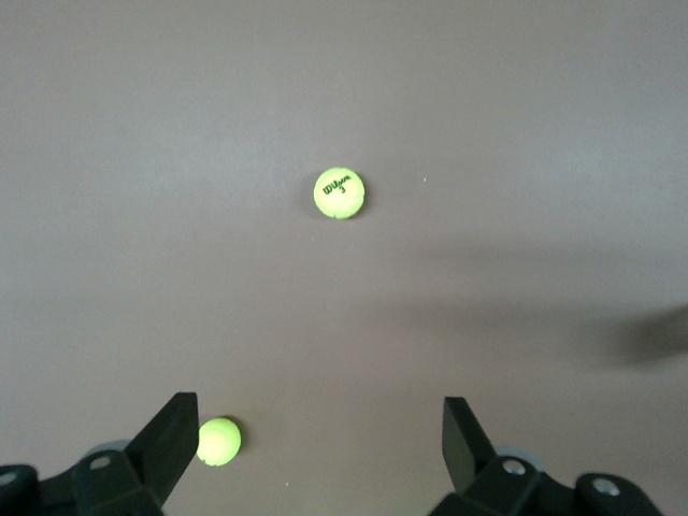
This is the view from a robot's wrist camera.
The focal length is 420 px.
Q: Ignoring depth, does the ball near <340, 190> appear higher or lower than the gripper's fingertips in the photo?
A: higher
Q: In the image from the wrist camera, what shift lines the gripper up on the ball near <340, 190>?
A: right: 0.0 centimeters / up: 12.2 centimeters
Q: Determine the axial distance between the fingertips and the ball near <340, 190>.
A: about 38.9 centimeters
